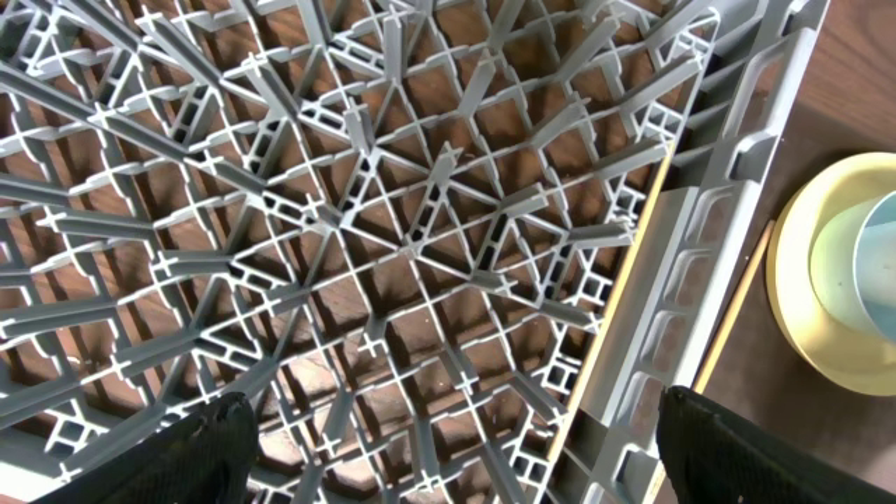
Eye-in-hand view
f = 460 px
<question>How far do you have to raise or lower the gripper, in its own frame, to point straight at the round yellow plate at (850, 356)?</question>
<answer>15.6 centimeters down.</answer>
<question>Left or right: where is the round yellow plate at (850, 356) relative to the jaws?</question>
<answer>Right.</answer>
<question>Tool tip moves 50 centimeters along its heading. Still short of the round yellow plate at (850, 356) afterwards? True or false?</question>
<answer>False</answer>
